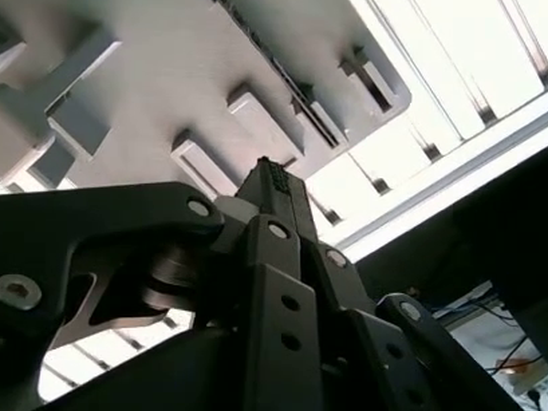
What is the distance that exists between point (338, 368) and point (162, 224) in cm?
4.4

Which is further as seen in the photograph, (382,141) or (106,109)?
(382,141)

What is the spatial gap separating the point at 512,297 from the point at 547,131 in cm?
85.2

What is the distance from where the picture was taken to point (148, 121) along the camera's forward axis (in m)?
0.332

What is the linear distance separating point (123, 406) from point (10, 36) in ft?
0.955

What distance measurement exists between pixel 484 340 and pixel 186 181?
1.260 meters

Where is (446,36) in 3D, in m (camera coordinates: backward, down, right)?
(-0.321, -0.099, 0.101)

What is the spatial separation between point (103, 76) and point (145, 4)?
0.050 m

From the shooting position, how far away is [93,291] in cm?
9.9

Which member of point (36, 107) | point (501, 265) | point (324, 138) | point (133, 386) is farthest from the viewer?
point (501, 265)

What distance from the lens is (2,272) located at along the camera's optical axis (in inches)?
2.93

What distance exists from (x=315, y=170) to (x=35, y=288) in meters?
0.290

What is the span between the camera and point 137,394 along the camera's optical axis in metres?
0.070

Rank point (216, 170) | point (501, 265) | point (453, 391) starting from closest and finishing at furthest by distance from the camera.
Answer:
1. point (453, 391)
2. point (216, 170)
3. point (501, 265)

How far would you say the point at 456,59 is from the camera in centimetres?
32.9

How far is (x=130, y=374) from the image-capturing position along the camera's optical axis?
0.073 m

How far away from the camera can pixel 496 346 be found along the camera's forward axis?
1409mm

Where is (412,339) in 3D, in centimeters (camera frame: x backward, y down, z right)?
(-11.5, 2.9, 3.0)

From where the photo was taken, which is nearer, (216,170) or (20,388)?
(20,388)

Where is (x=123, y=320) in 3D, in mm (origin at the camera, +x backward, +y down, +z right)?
(-108, 24, -31)

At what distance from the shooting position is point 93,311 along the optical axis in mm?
103

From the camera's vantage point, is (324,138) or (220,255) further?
(324,138)

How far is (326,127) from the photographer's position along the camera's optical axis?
31.6 centimetres
